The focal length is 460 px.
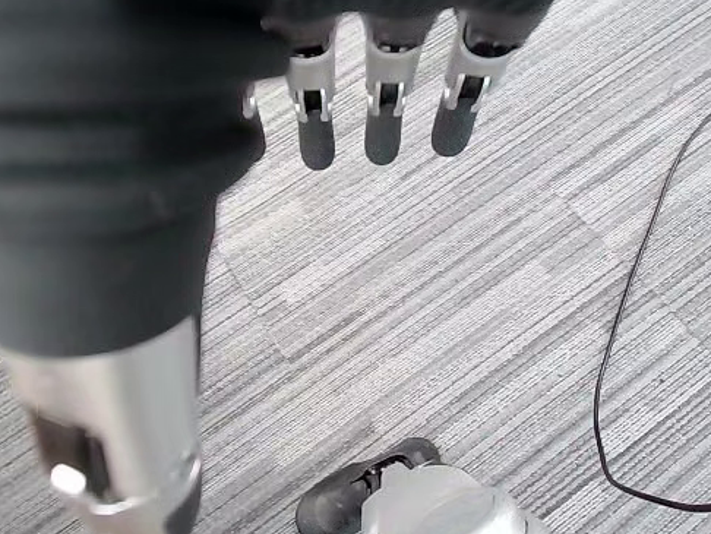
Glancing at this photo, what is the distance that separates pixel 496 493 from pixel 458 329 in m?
0.349

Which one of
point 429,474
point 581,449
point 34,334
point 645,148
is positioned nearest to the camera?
point 34,334

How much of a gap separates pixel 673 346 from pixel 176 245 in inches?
27.63

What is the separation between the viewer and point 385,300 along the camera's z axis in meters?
0.616

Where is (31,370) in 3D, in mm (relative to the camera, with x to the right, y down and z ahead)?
(-49, 16, 65)

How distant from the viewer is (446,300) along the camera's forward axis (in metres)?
0.622

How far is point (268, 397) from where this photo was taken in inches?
22.14

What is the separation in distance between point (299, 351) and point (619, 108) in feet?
1.921

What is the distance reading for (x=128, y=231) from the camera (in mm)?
59

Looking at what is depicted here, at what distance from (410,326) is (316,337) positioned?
121 mm

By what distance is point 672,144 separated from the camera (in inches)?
28.49

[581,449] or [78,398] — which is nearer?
[78,398]

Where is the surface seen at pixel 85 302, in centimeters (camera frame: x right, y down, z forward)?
(-3.8, 0.5, 6.1)

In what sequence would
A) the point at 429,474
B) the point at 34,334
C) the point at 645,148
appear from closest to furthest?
1. the point at 34,334
2. the point at 429,474
3. the point at 645,148

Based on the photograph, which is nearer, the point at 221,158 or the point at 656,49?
the point at 221,158

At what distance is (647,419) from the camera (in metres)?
0.588

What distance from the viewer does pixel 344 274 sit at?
0.624 m

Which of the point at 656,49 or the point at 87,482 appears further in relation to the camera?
the point at 656,49

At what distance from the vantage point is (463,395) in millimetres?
582

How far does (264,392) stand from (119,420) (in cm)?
51.6

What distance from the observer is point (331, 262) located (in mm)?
629

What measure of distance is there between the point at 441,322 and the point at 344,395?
0.513 ft

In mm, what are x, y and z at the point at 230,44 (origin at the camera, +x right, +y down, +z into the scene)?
(-16, -28, 57)
